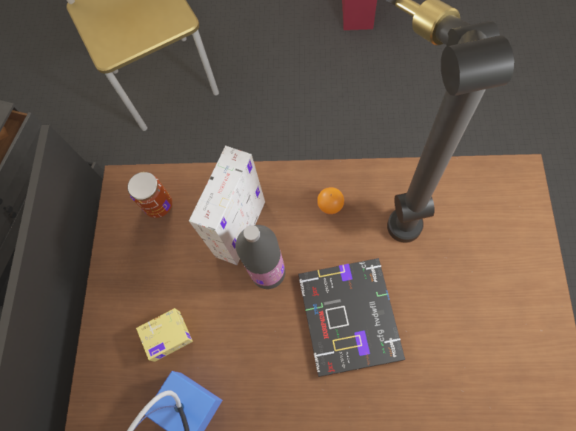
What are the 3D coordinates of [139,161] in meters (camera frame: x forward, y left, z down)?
(2.262, 0.683, -0.248)

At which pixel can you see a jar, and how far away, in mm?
[149, 194], 1194 mm

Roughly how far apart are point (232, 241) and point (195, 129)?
50.91 inches

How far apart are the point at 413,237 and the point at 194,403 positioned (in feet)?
2.092

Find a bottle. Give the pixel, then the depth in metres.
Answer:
[260, 256], 0.991 metres

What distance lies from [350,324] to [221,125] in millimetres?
1407

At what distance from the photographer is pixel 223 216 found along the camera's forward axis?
3.343 feet

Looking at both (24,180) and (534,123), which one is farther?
(534,123)

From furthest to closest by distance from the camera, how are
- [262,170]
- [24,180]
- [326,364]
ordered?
1. [24,180]
2. [262,170]
3. [326,364]

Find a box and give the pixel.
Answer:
(228, 203)

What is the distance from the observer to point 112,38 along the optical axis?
6.366ft

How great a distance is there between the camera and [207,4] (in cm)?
256.9

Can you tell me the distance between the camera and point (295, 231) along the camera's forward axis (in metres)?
1.271

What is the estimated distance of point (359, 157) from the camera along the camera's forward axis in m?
2.195

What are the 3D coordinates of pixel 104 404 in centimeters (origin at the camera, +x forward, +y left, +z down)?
(115.1, 43.1, 44.2)

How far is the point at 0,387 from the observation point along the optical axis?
0.996m

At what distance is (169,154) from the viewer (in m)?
2.264

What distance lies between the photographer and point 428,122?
7.335ft

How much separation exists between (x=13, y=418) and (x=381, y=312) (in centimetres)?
83.4
